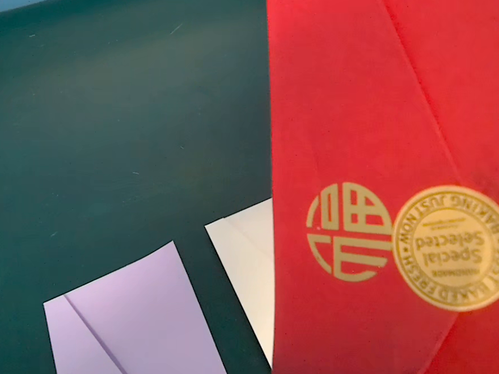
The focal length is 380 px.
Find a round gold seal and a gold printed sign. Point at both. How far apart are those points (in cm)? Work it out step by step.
Round gold seal: at (456, 238), depth ≈ 8.5 cm
Gold printed sign: at (347, 212), depth ≈ 9.9 cm
Difference in the image plane ≈ 2.1 cm
Depth difference = 9.9 − 8.5 = 1.4 cm
Total distance = √(difference in the image plane² + depth difference²) = √(2.1² + 1.4²) = 2.5 cm
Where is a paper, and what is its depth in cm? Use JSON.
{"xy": [241, 236], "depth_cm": 31.4}
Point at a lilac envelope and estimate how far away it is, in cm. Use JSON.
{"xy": [131, 341], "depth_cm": 27.6}
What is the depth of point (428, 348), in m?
0.089
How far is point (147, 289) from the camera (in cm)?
29.5
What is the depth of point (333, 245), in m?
0.104
